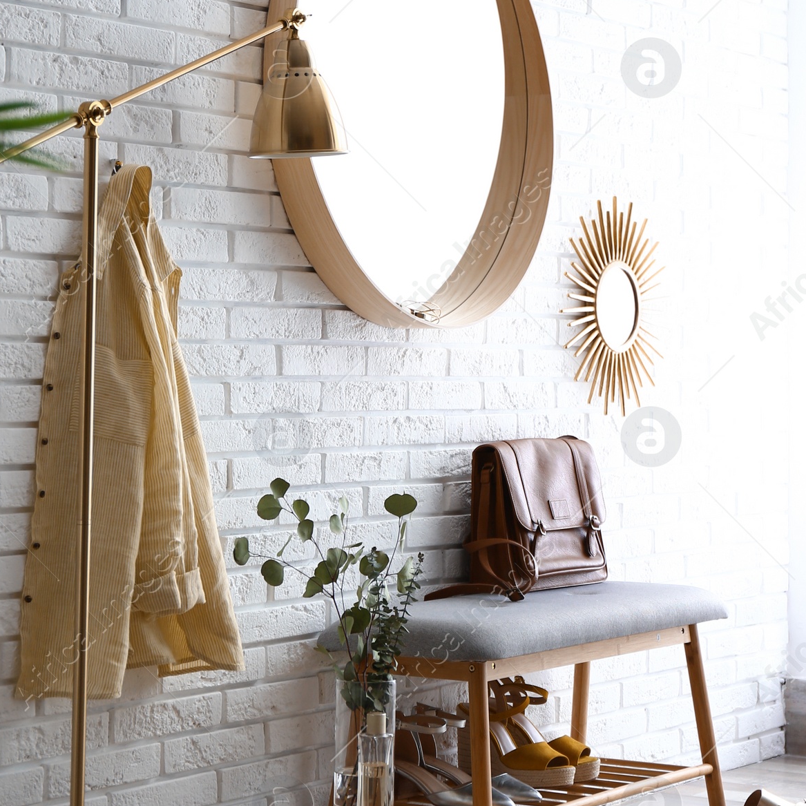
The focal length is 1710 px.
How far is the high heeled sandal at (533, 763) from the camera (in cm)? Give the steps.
Endpoints: (491, 746), (574, 772)
Real size ≈ 14.9 cm
Size in the image = sqrt((574 - 491)^2 + (772 - 746)^2) = 87 px
Depth = focal length * real size / size in the image = 1710 * 14.9 / 87 = 292.9 cm
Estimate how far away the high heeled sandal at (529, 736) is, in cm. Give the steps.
Endpoints: (498, 681), (578, 783)
Real size ≈ 23.4 cm
Size in the image = sqrt((578 - 498)^2 + (783 - 681)^2) = 130 px
Depth = focal length * real size / size in the image = 1710 * 23.4 / 130 = 307.8 cm
